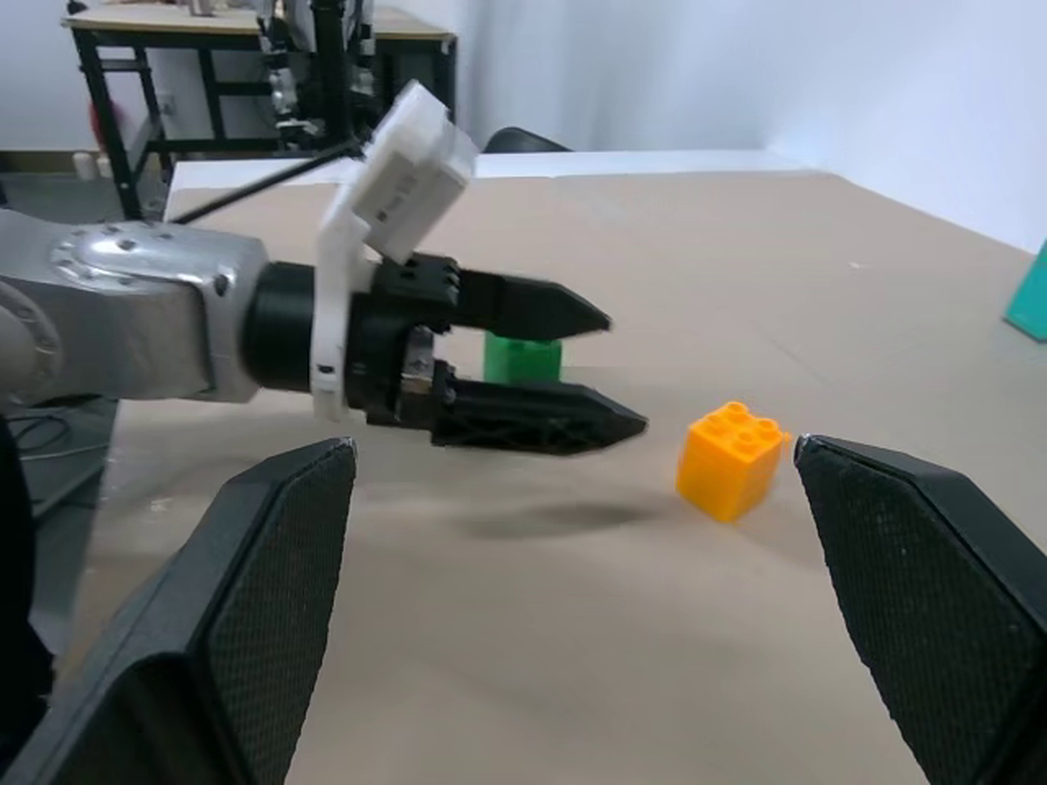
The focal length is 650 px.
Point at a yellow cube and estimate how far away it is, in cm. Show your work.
Location: (728, 462)
Opposite edges: (704, 508), (751, 413)
Size in pixels = √((751 − 704)² + (508 − 413)²) = 106 px
Actual size ≈ 4.6 cm
Distance = focal length × actual size ÷ size in pixels = 650 × 4.6 ÷ 106 = 28.2 cm
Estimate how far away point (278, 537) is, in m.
0.071
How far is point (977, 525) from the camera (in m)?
0.069
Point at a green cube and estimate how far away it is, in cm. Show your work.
Location: (514, 360)
Opposite edges: (485, 357), (559, 364)
Size in pixels = √((559 − 485)² + (364 − 357)²) = 74 px
Actual size ≈ 3.7 cm
Distance = focal length × actual size ÷ size in pixels = 650 × 3.7 ÷ 74 = 32.5 cm
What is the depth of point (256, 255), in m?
0.233
